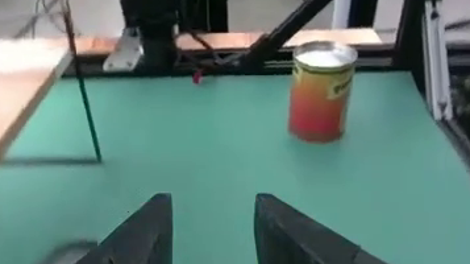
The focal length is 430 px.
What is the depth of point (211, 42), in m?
0.75
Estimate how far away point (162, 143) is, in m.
0.52
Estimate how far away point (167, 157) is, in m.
0.50
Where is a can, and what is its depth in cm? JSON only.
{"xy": [324, 60], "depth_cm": 45.9}
